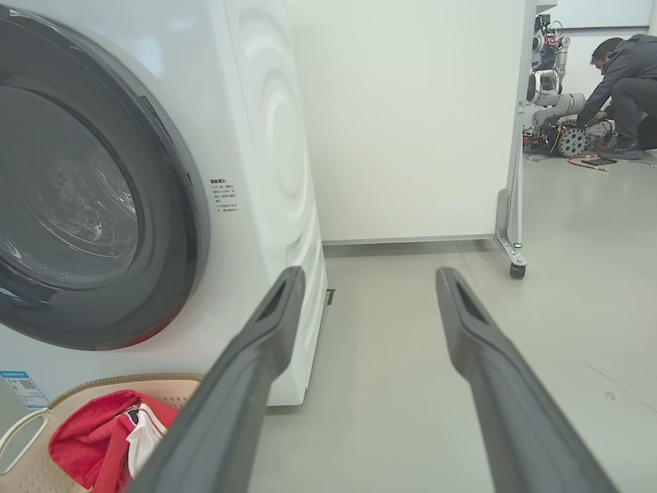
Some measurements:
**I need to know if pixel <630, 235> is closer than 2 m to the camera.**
Yes

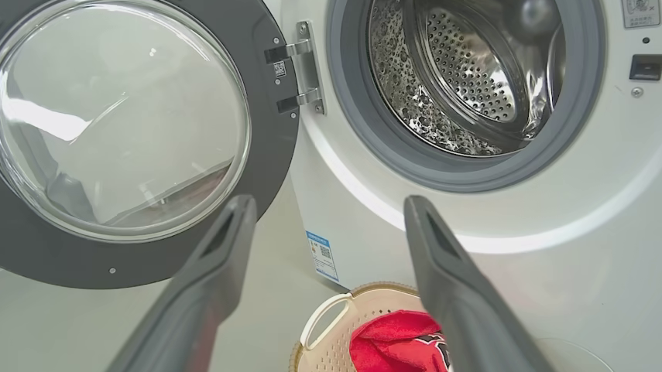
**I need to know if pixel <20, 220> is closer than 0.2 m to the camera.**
No

